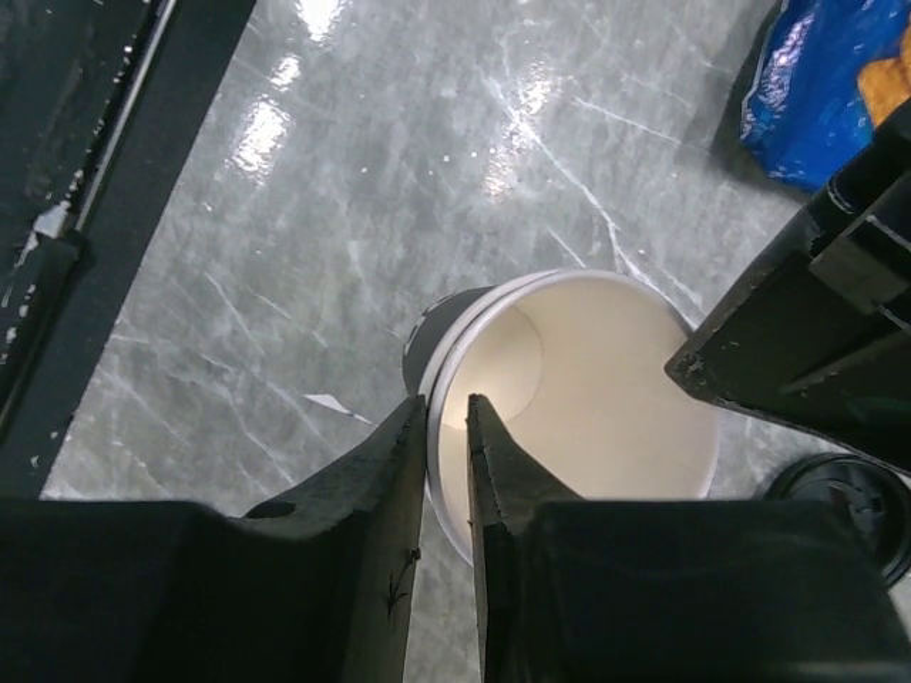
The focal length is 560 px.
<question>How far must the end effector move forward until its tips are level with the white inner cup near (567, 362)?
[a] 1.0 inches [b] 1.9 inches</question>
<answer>b</answer>
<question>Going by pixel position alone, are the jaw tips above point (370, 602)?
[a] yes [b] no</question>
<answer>a</answer>
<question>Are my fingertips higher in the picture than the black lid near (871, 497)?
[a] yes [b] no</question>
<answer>a</answer>
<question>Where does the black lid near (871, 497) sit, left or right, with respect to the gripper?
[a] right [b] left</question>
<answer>a</answer>
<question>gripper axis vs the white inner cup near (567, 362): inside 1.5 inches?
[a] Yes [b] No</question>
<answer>b</answer>
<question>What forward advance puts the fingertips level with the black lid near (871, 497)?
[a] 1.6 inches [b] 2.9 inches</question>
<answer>b</answer>
